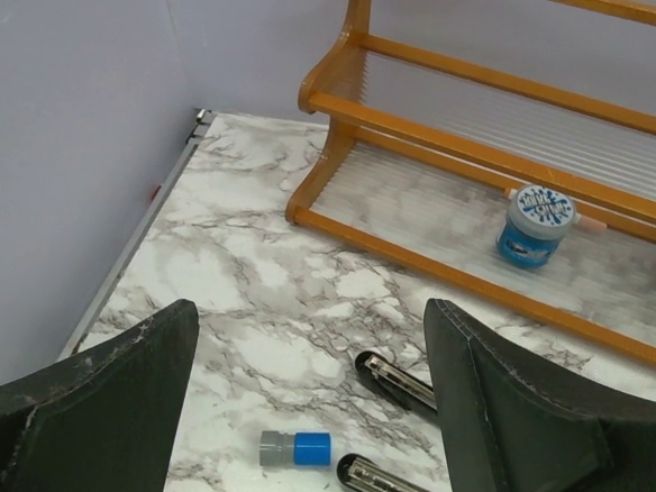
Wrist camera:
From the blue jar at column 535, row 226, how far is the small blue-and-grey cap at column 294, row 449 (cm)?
31.7 centimeters
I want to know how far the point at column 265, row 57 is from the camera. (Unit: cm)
65.4 centimeters
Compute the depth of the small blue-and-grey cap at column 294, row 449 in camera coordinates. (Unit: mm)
411 millimeters
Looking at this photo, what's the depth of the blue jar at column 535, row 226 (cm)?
49.0 centimeters
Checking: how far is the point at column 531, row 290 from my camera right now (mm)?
538 millimeters
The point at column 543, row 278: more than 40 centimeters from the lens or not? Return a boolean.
true
